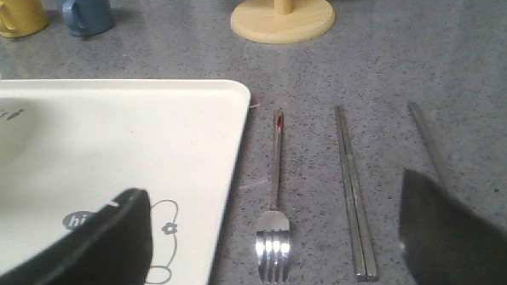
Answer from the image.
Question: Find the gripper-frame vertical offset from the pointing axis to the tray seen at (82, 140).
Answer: down: 107 mm

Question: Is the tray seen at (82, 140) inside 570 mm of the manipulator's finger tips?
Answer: yep

